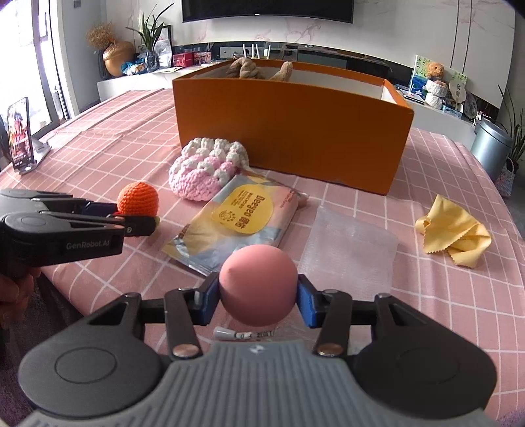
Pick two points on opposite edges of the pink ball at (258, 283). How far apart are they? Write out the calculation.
Actual size ≈ 4.4 cm
Opposite edges: (258, 244), (258, 326)
Size in the image = 326 − 244 = 82 px
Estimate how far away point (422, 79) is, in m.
1.119
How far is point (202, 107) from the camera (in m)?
0.281
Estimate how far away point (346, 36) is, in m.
1.173
